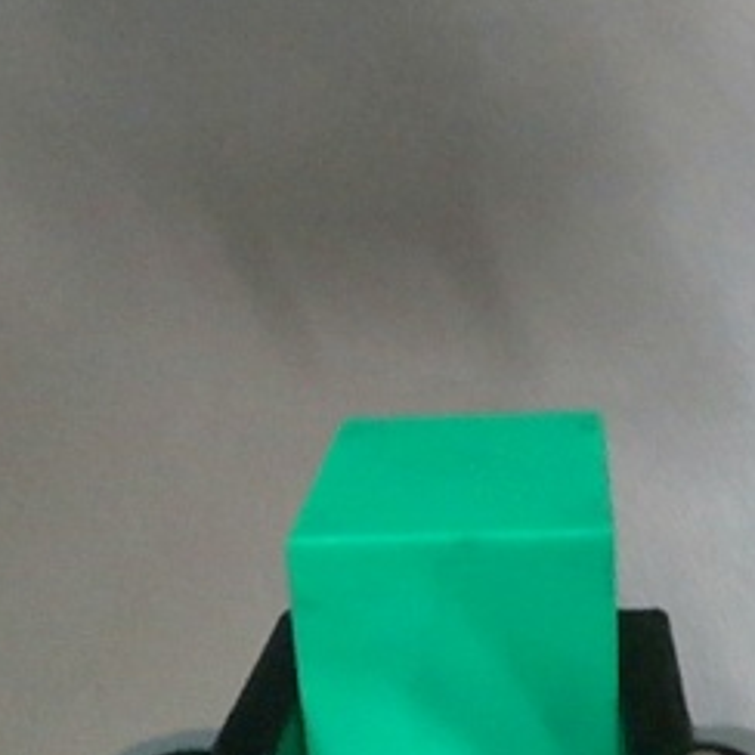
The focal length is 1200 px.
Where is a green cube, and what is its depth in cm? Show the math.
Position in the image: (453, 539)
Edge pixels: (294, 620), (615, 609)
Size in the image = sqrt((615 - 294)**2 + (620 - 609)**2) = 321 px
True size ~ 3.4 cm
Depth = focal length * true size / size in the image = 1200 * 3.4 / 321 = 12.7 cm
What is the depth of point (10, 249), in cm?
25.4
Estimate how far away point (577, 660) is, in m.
0.127
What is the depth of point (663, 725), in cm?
12.7
